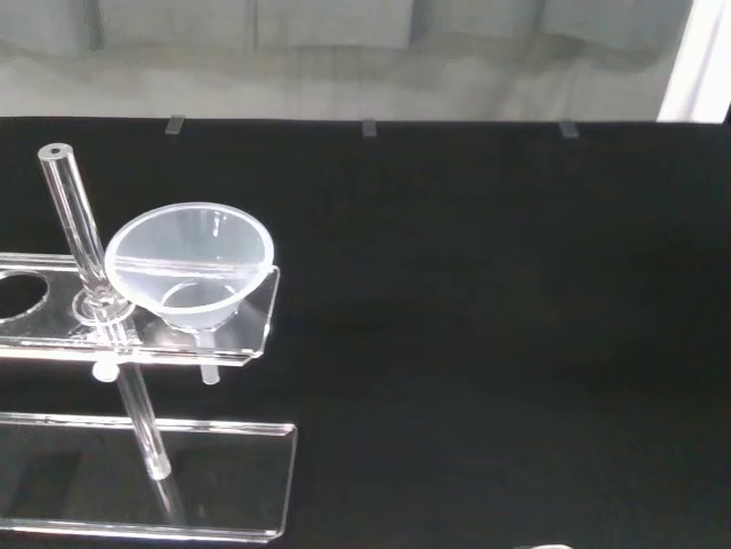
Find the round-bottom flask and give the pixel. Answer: I'd need a view that shows the round-bottom flask, and this one doesn't.
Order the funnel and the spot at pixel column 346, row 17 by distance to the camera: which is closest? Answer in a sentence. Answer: The closer one is the funnel.
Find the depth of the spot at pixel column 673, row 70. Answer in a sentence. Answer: I'd estimate 120.6 centimetres.
